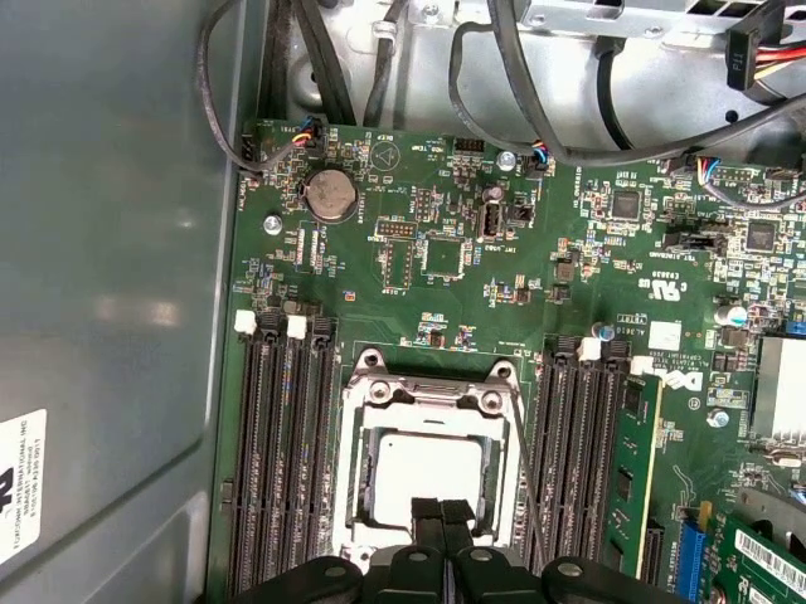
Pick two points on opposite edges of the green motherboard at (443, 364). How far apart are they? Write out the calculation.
Physical size ≈ 22.6 cm
Edge pixels: (225, 364), (757, 366)
Apparent size = sqrt((757 - 225)^2 + (366 - 364)^2) = 532 px
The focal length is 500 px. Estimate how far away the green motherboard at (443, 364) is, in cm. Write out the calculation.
Distance = focal length * physical size / apparent size = 500 * 22.6 / 532 = 21.2 cm
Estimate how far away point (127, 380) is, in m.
0.143
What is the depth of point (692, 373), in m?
0.210
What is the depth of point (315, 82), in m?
0.220
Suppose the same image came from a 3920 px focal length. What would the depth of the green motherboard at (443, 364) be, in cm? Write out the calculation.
Distance = focal length * physical size / apparent size = 3920 * 22.6 / 532 = 166.5 cm
